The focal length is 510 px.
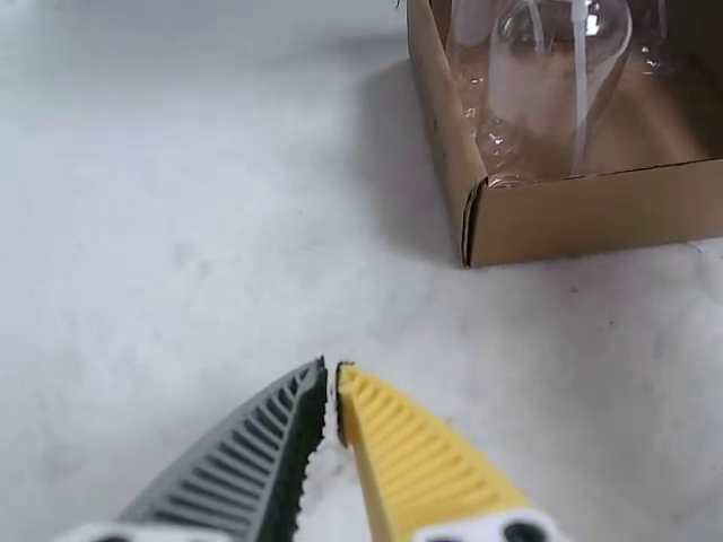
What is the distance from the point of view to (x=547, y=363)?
7.43 inches

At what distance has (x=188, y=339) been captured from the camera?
202 mm

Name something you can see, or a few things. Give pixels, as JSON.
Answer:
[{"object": "bottle", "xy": [542, 80]}]

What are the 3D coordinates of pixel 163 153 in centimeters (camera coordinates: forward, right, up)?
(26.1, -10.2, 6.1)

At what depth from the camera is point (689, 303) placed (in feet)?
0.652

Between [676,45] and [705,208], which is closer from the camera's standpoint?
[705,208]

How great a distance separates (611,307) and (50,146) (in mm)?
282

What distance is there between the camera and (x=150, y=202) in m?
0.243

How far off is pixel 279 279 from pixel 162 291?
50 mm

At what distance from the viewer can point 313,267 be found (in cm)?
21.8

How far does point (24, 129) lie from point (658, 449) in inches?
13.07

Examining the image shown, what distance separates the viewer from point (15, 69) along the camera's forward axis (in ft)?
1.011

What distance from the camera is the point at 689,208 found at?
0.637 feet

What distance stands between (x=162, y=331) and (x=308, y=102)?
0.476ft

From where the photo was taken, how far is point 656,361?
0.187 metres

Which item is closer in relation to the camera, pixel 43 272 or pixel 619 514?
pixel 619 514

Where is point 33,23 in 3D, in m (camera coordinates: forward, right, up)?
(0.334, -0.218, 0.164)
